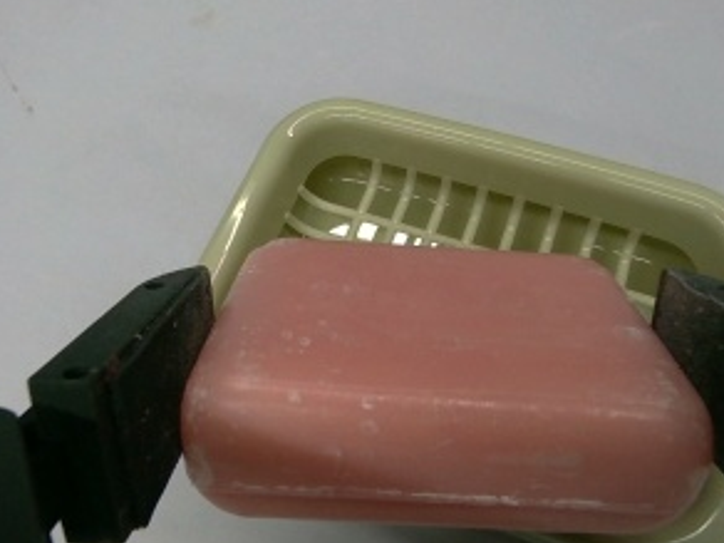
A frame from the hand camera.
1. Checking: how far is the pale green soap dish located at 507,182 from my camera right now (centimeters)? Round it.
14 centimetres
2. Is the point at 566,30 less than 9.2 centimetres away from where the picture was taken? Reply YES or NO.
NO
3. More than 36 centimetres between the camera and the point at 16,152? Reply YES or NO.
NO
